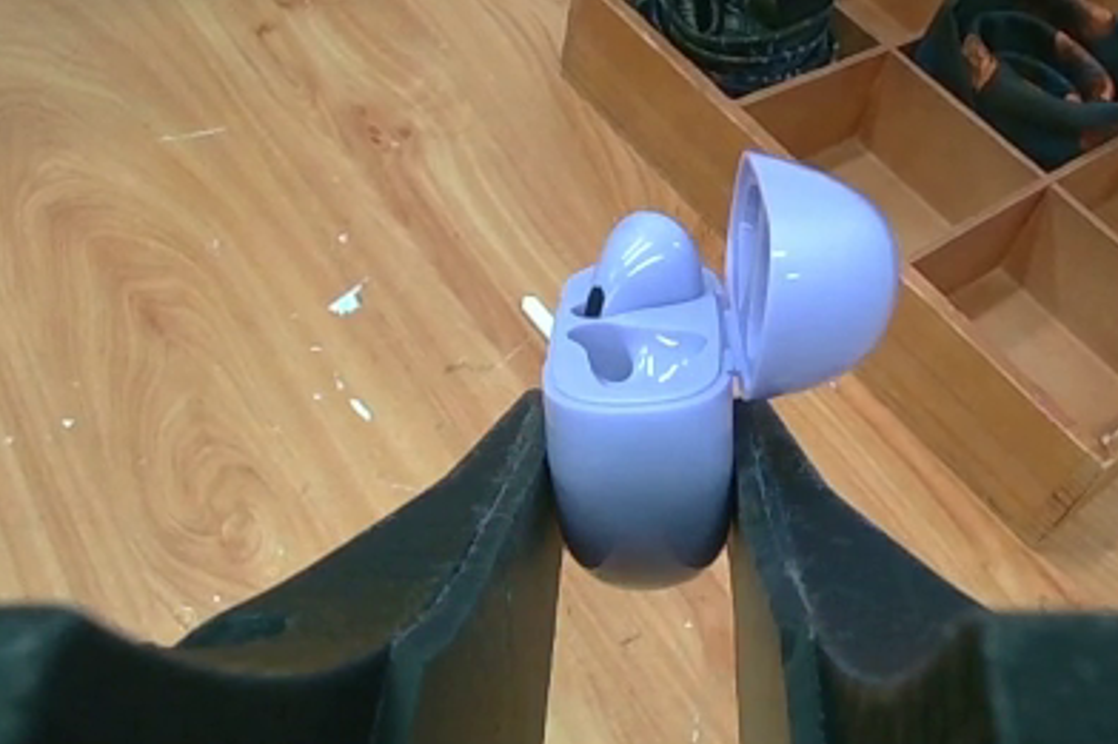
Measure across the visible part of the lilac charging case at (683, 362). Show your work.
Real size ~ 4.7 cm
Edge pixels: (561, 523), (826, 176)
Size in pixels = sqrt((826 - 561)**2 + (523 - 176)**2) = 437 px
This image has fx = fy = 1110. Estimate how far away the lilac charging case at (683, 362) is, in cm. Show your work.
Depth = focal length * real size / size in pixels = 1110 * 4.7 / 437 = 11.9 cm
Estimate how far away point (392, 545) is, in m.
0.093
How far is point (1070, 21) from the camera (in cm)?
44.8
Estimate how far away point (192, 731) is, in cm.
4.4
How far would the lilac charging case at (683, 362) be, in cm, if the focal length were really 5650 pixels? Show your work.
Depth = focal length * real size / size in pixels = 5650 * 4.7 / 437 = 60.8 cm
